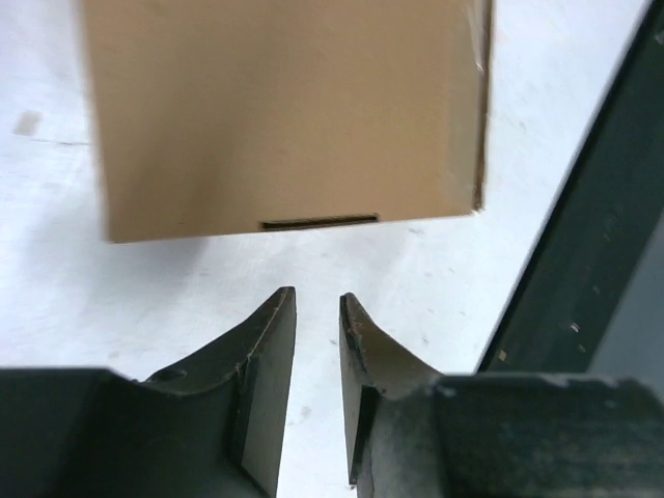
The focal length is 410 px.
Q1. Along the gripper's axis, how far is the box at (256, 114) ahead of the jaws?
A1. Around 67 millimetres

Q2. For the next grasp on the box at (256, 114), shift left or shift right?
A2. Left

